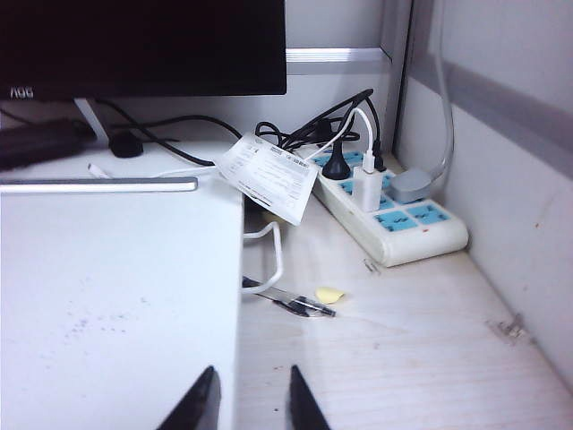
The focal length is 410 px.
**Question:** Which side of the image has the power strip @ (394,210) in it, right or left? Return JSON.
**Answer:** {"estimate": "right"}

**Question:** In the camera's view, shifting the gripper which way, right or left, would narrow the sideways gap to the power strip @ (394,210)? Return JSON.
**Answer:** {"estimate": "right"}

